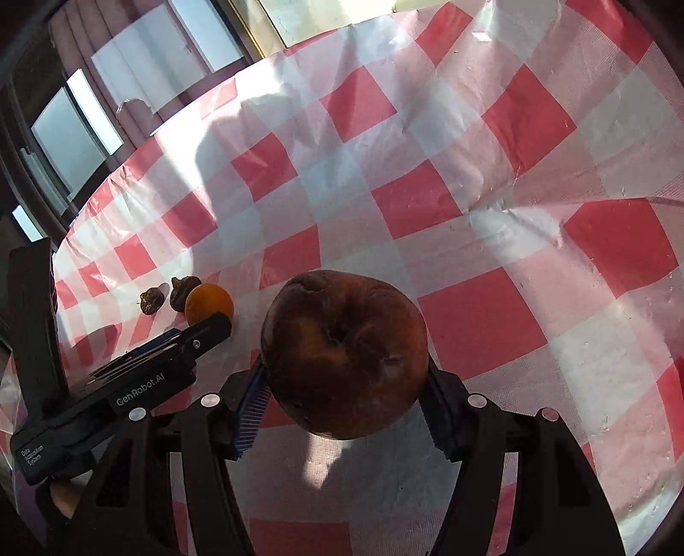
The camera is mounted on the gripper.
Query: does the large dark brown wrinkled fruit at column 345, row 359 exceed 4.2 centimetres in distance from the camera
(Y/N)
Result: Y
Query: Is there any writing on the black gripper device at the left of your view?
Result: Yes, it reads GenRobot.AI.
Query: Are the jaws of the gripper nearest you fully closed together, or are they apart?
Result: Apart, around a brown fruit.
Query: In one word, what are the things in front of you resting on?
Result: Tablecloth
